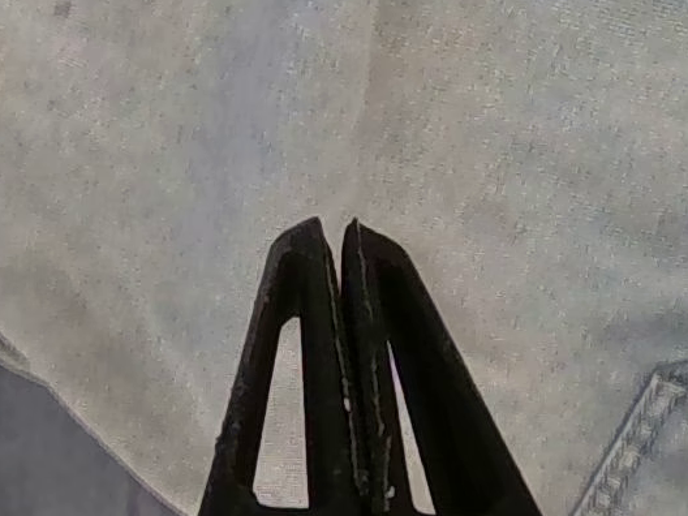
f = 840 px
Estimate the camera's range to the surface at <366, 177>. Answer: 24.1 centimeters
Roughly how far is the surface at <227, 108> from the surface at <536, 245> in the actual scene? Answer: 9.7 centimeters
What's the spatial distance between the surface at <73, 26> and the surface at <168, 164>? Answer: 4.7 centimeters
the depth at the surface at <227, 108>? Answer: 23.4 centimeters
Depth estimate for the surface at <536, 245>, please. Answer: 24.9 centimeters
Give me the depth of the surface at <214, 78>. Answer: 23.4 centimeters
